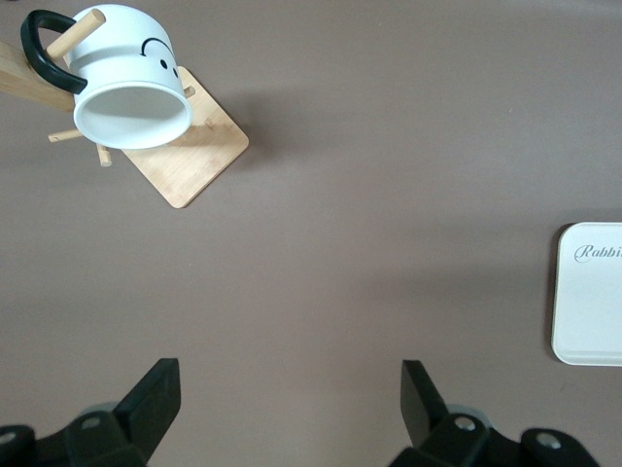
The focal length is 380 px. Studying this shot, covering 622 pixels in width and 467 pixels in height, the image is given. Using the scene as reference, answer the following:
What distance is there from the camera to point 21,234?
61.8 centimetres

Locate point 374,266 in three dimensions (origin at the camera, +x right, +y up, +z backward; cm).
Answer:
(9.5, -4.4, -59.0)

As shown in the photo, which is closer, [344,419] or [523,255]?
[523,255]

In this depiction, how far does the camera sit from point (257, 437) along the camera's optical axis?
631 millimetres

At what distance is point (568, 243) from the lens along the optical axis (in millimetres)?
567

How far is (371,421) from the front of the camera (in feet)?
2.02

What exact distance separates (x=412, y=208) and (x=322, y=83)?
0.23 meters

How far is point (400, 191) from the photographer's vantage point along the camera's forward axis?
0.58 metres

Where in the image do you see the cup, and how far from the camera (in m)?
(127, 84), 0.292 m

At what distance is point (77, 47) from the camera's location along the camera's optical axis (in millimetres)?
289

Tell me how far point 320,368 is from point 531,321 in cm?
34.0

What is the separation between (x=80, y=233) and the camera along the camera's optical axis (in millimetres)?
612

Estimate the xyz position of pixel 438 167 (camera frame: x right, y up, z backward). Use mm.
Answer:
(189, 106, -569)

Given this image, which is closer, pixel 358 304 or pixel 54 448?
pixel 54 448

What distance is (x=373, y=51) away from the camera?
557 mm

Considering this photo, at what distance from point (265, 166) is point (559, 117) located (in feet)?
1.46

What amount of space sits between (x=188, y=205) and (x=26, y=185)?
0.892 ft

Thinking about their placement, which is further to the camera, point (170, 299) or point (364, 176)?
point (170, 299)
